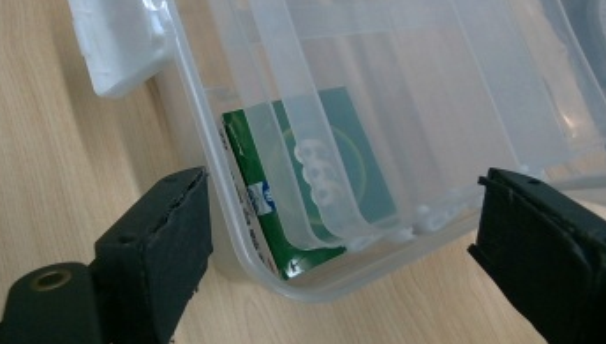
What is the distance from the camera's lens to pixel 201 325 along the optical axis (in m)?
0.23

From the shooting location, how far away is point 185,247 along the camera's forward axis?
83mm

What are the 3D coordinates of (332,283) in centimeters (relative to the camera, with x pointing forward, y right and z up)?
(17.1, 1.3, -4.9)

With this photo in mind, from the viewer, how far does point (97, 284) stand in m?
0.07

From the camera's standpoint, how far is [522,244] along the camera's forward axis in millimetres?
82

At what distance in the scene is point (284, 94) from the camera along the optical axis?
0.20m

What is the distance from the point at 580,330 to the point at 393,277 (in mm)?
231

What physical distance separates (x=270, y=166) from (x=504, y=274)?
119mm

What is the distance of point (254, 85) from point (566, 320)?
159 millimetres

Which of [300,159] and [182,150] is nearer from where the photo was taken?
[300,159]

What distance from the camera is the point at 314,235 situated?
184mm

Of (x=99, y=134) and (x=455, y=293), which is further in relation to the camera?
(x=455, y=293)

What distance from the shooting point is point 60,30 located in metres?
0.24

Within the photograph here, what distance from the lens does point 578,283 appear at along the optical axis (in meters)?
0.07

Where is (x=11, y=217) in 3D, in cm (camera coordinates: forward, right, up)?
(20.7, -15.6, -2.4)

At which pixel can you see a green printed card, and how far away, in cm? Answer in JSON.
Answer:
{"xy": [249, 156], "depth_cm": 18.6}

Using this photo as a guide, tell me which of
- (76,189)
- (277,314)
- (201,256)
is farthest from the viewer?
(277,314)

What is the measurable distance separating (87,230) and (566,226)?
228mm
